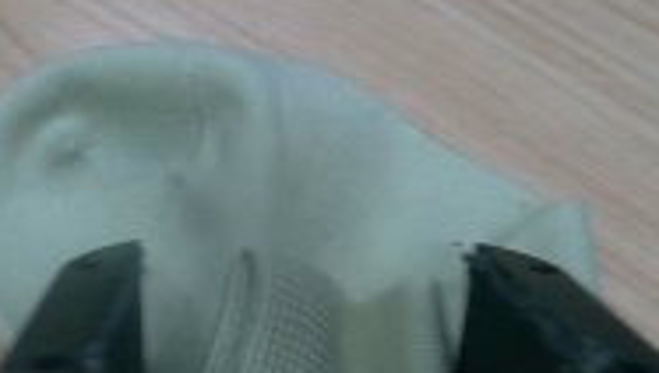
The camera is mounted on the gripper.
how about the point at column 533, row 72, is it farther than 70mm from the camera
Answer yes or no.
yes
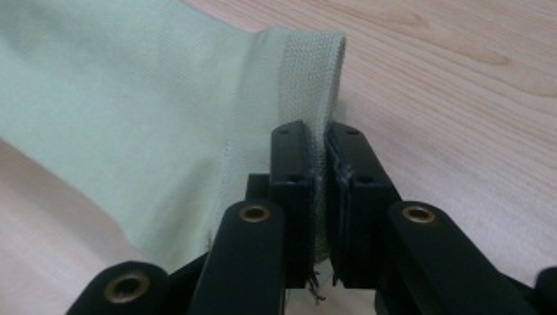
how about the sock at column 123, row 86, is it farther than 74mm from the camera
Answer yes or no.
yes
